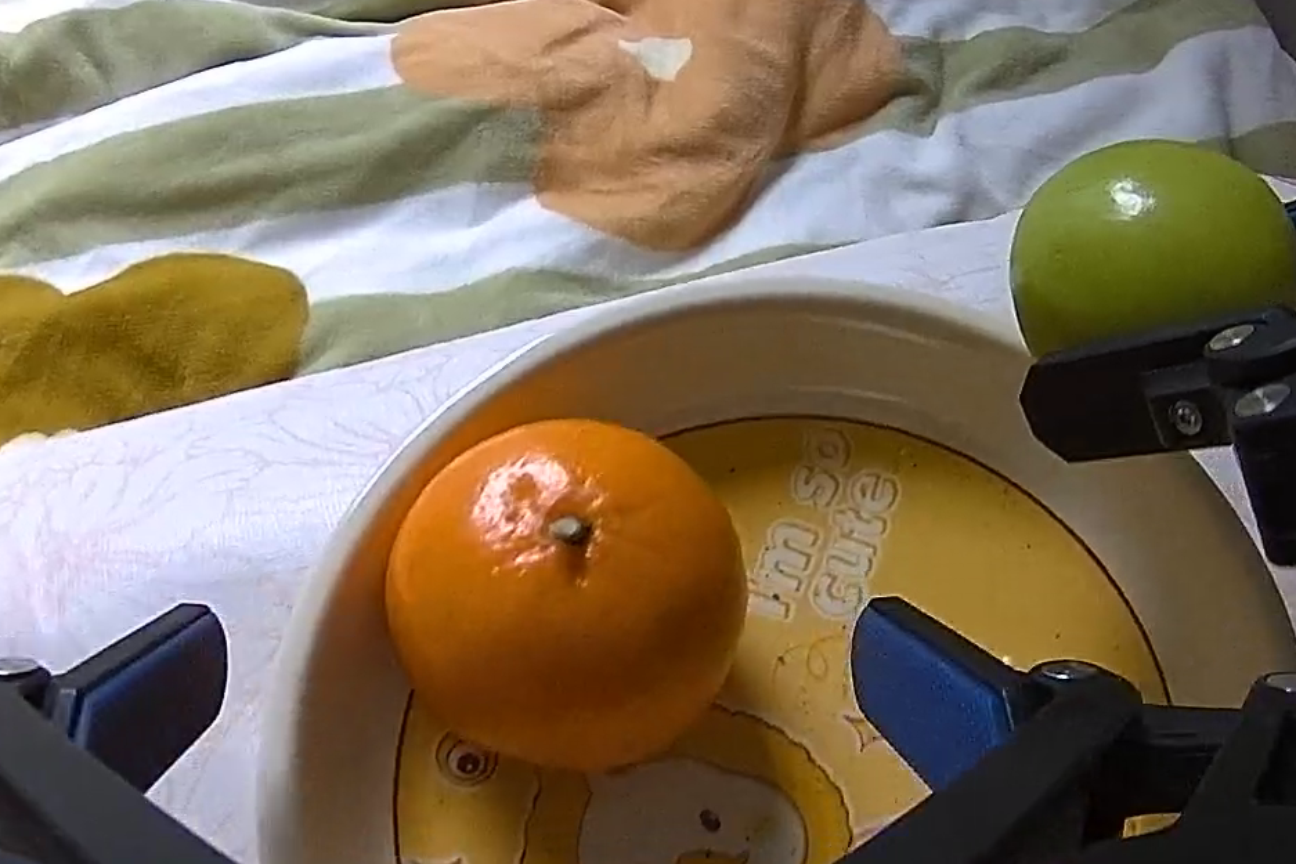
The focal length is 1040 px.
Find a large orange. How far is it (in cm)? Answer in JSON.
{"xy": [566, 578], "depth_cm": 15.6}
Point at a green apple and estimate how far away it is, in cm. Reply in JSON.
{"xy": [1143, 235], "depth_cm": 14.5}
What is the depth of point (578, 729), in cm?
16.1
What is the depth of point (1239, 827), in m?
0.061
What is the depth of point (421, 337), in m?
0.453
